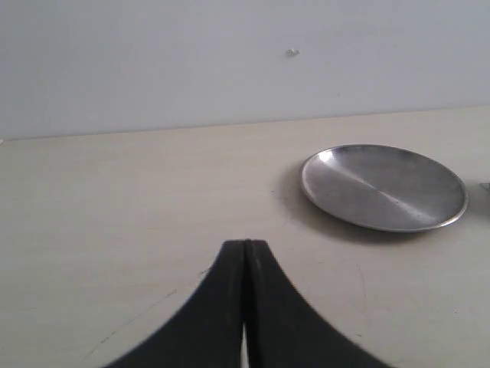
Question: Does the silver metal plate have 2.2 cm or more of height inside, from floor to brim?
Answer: no

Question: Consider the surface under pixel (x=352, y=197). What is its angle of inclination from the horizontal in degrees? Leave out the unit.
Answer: 1

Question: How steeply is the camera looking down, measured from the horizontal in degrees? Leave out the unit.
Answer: 33

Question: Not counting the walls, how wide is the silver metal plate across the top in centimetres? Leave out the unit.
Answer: 18.6

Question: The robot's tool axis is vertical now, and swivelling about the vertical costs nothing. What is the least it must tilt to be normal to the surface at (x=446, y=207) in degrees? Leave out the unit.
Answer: 19

